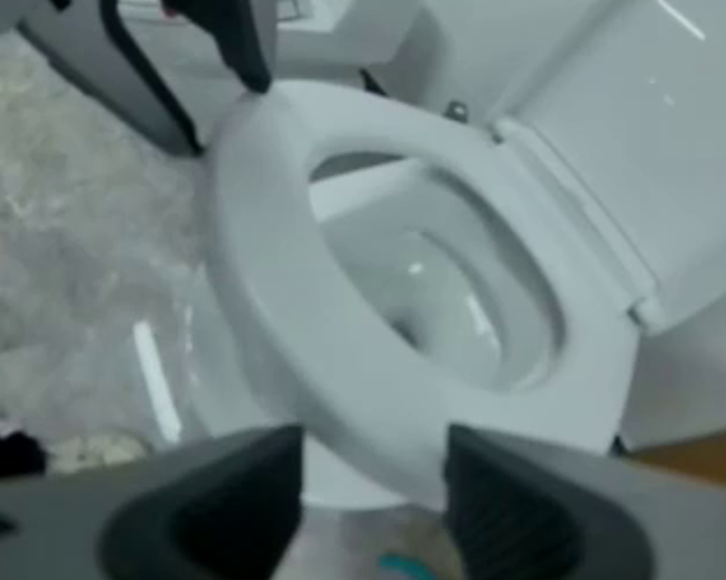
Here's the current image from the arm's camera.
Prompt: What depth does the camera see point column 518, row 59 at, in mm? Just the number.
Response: 673

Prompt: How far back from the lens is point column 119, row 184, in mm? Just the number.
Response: 783

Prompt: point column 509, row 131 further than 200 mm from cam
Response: Yep.

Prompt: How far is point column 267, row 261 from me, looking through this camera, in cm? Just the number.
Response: 12.5

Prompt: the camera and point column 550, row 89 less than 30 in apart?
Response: Yep.

